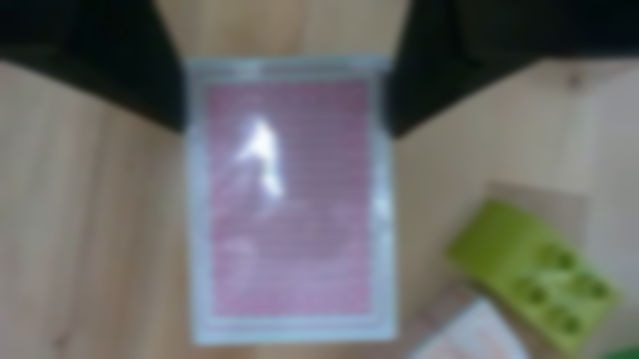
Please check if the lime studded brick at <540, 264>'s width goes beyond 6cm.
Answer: nope
